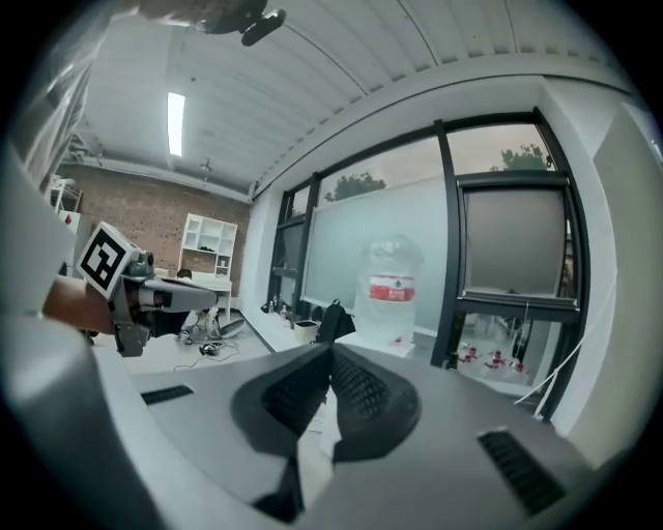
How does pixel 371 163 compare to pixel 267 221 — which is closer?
pixel 371 163

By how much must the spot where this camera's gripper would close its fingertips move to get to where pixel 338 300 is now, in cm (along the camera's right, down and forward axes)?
(4.5, 27.6, 134.2)

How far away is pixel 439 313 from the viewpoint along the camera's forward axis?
95.2 cm

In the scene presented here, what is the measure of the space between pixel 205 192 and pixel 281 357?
3975mm

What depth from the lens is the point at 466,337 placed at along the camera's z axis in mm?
902

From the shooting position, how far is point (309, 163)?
1.933 metres

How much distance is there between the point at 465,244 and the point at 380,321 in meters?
0.810

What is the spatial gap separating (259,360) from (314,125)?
92.84 inches

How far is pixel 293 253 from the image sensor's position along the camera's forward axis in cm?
235.4

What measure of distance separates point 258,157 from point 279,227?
4.151 ft

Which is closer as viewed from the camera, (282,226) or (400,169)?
(400,169)

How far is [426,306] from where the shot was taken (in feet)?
3.370

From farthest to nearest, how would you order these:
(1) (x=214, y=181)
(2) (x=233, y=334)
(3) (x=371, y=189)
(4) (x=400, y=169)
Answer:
(1) (x=214, y=181) → (2) (x=233, y=334) → (3) (x=371, y=189) → (4) (x=400, y=169)

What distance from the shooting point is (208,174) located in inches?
91.04

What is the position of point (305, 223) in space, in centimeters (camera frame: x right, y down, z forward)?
(-40.1, -59.3, 208.4)

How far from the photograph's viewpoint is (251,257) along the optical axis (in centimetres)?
278.7

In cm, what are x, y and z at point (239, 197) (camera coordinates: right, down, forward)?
(-203.0, -148.4, 289.6)

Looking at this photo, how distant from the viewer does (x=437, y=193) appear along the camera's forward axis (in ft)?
3.364

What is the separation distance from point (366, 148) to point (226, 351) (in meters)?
3.002

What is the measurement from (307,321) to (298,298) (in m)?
0.415

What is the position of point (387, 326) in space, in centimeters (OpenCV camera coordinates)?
(21.8, 24.7, 59.1)

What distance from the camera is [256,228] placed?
110.32 inches

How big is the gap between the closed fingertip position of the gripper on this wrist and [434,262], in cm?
117.2

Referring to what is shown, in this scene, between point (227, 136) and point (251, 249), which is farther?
point (251, 249)

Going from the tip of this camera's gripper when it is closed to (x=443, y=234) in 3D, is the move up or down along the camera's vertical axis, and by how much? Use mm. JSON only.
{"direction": "up", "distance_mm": 281}

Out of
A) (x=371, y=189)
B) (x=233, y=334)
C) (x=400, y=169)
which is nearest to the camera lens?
(x=400, y=169)

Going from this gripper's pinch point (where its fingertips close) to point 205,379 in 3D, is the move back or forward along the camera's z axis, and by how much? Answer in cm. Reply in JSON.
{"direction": "back", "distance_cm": 6.3}
